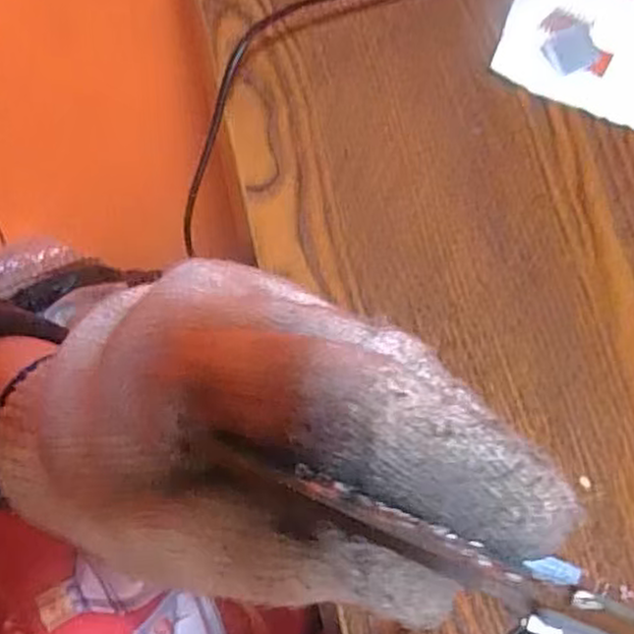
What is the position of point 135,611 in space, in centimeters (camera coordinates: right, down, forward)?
(-10.1, 16.3, 38.2)

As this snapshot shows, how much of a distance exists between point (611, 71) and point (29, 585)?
1.359 ft

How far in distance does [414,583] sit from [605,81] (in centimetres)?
35.6

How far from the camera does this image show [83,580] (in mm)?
389

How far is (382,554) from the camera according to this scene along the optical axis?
0.370 ft

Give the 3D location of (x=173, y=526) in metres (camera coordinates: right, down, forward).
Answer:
(-0.028, 0.041, 0.135)

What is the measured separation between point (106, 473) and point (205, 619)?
12.10 inches

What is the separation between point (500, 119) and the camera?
0.388 m

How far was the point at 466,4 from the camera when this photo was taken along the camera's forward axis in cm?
41.3

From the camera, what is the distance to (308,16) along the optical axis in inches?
16.03

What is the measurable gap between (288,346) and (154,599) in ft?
1.014

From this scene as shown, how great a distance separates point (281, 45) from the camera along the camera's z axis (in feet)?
1.280

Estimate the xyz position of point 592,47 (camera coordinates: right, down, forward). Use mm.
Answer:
(144, -139, 405)

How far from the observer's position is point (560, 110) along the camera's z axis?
390 mm

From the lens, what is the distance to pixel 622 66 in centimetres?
40.3

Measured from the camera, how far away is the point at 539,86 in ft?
1.295

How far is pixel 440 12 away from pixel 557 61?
0.067 m

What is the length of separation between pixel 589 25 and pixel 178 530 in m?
0.373
